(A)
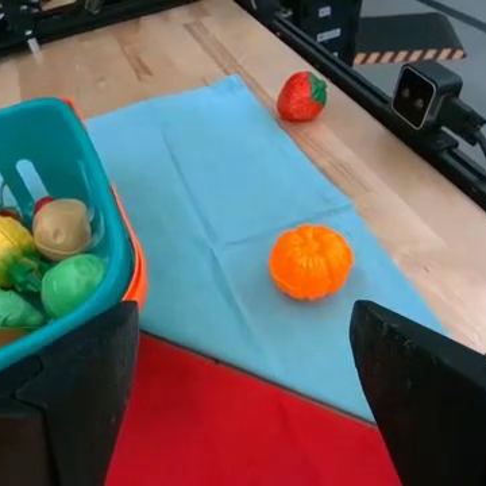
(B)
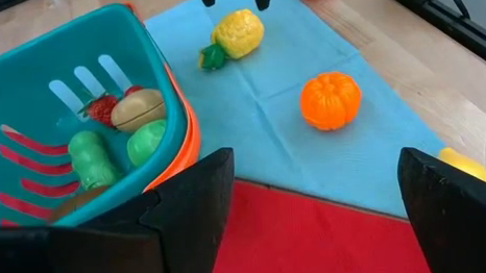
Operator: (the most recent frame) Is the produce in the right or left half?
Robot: Right.
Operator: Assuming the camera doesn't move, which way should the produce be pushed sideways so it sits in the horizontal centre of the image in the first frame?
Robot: Right.
